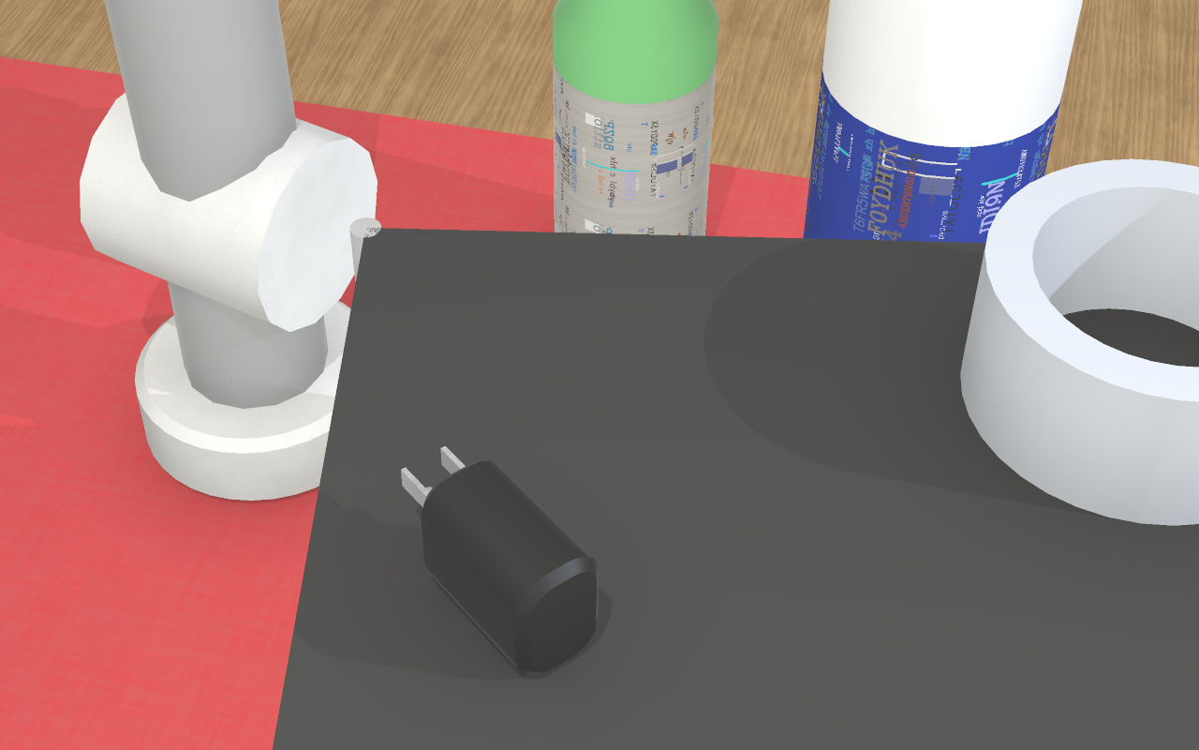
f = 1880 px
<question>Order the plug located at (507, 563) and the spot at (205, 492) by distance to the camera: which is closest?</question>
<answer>It's the plug located at (507, 563).</answer>
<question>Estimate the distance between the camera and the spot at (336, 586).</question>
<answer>50.2 centimetres or so.</answer>
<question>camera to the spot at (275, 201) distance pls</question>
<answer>Roughly 65.2 centimetres.</answer>
